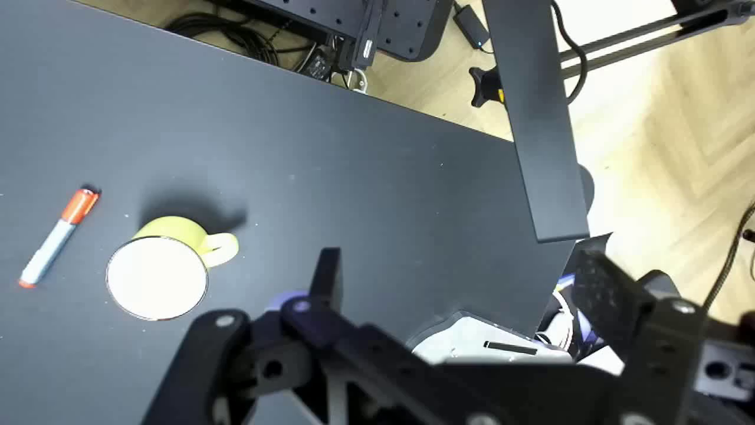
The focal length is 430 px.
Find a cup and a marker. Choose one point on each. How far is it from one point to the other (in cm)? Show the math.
Cup: at (158, 278), depth: about 44.4 cm
Marker: at (57, 239), depth: about 48.0 cm
Gap in the image plane: about 13.6 cm
Depth gap = 48.0 - 44.4 = 3.6 cm
Distance = sqrt(gap in the image plane^2 + depth gap^2) = sqrt(13.6^2 + 3.6^2) = 14.1 cm
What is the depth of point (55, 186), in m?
0.472
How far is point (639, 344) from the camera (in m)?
0.093
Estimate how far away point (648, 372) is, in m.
0.084
